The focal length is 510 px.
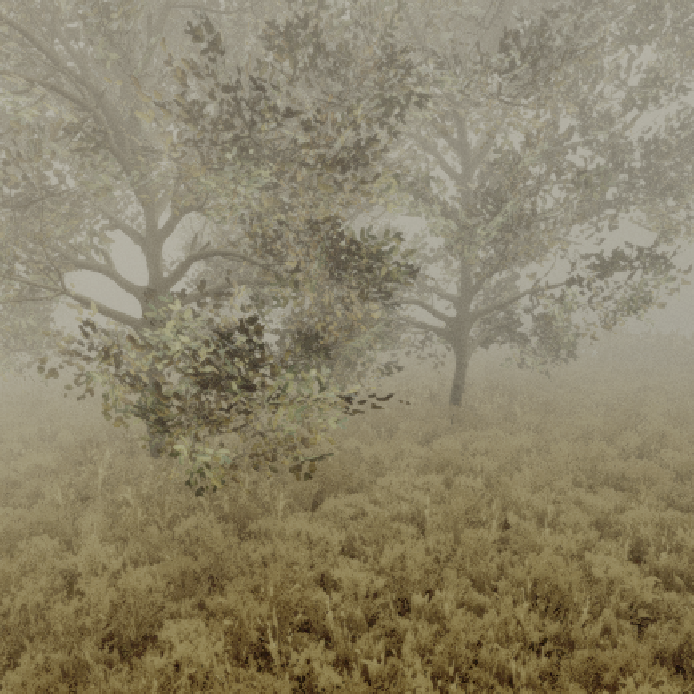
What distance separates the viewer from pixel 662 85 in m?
9.78

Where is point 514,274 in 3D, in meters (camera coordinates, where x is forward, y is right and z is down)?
(16.25, 5.15, -2.11)

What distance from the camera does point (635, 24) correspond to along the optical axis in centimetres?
946

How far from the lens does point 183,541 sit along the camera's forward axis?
664 cm

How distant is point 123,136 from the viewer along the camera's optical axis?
847cm

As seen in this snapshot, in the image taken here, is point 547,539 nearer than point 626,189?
Yes

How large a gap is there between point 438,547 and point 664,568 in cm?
256

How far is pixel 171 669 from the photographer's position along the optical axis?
3.72 meters

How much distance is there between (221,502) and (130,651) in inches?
85.6

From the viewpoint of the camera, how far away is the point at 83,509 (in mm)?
7544

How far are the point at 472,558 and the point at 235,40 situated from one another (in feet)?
36.0

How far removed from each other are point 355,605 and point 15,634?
306 cm

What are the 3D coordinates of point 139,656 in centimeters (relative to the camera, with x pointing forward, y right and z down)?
(441, -193, 289)

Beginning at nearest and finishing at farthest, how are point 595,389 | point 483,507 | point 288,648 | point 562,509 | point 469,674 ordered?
point 469,674 → point 288,648 → point 483,507 → point 562,509 → point 595,389

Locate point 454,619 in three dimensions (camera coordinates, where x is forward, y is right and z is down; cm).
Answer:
(414, 93, 236)

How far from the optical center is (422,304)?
12998 millimetres

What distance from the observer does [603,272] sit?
34.1 ft

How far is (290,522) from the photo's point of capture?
5.99 metres

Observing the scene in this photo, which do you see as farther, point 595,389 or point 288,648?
point 595,389

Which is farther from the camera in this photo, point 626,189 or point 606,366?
point 606,366

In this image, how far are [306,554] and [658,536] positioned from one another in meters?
4.37

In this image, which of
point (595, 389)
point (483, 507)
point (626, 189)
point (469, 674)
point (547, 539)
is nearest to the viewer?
point (469, 674)

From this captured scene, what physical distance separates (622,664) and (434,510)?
11.0ft
